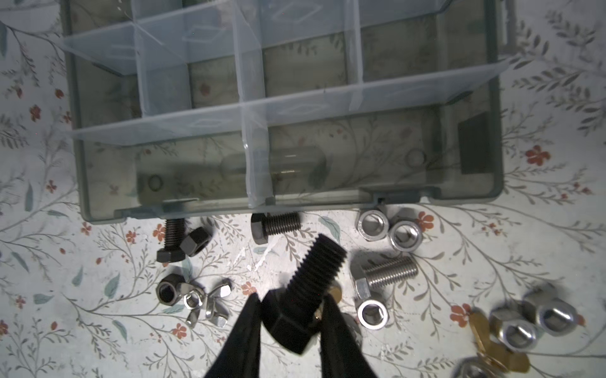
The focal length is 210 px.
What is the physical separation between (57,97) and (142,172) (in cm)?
13.4

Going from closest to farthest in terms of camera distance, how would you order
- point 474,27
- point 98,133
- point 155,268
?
point 474,27, point 98,133, point 155,268

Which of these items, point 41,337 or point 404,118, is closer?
point 404,118

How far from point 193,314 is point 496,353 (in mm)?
247

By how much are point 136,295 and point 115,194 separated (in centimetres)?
10.2

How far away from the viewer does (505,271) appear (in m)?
0.16

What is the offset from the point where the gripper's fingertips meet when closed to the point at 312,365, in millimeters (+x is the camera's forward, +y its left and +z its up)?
(99, -20, -105)

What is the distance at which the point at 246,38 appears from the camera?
149 millimetres

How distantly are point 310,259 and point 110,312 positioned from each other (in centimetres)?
27.0

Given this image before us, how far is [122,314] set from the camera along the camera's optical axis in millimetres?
229

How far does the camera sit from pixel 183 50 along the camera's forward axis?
0.604 ft

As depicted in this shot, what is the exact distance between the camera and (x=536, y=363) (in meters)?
0.16

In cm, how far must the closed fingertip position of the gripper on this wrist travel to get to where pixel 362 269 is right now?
9.3

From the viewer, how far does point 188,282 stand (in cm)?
21.3

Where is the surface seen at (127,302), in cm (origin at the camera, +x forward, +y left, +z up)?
(22.7, 17.6, -11.9)

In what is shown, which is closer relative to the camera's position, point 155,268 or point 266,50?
point 266,50

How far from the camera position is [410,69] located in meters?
0.17

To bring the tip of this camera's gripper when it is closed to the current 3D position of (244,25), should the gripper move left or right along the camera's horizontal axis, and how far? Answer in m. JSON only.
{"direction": "left", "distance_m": 0.031}

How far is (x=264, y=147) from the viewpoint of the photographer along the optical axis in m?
0.18

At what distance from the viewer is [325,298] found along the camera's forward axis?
8.8cm

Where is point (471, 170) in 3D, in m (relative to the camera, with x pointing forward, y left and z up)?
(0.138, -0.116, 0.008)

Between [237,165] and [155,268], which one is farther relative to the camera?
[155,268]

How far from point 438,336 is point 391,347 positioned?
0.04m

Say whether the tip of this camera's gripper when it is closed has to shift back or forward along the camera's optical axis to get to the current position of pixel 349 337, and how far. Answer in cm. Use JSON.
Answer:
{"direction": "back", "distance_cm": 2.4}

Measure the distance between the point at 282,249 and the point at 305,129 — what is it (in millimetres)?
103

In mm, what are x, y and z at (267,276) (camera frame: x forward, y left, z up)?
(198, 23, -81)

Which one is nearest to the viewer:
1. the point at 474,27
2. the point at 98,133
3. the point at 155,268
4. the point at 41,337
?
the point at 474,27
